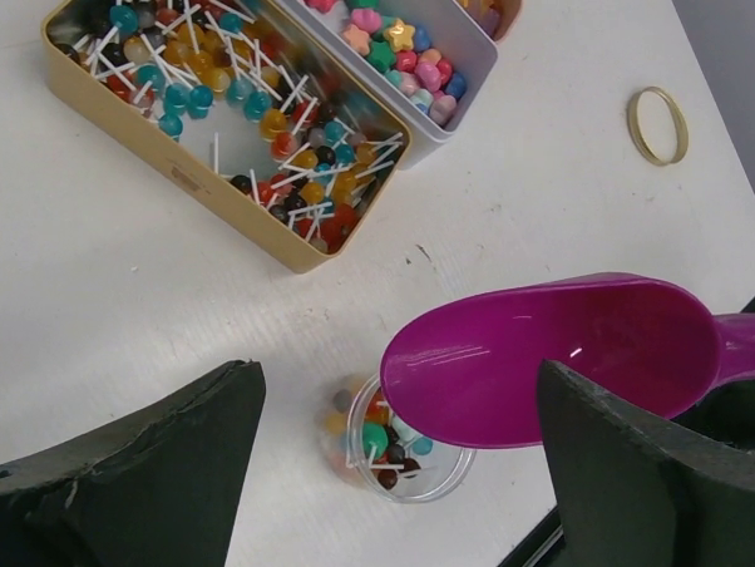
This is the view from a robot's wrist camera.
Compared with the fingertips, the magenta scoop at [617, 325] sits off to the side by 8 cm right.
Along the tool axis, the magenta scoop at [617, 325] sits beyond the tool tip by 4 cm.
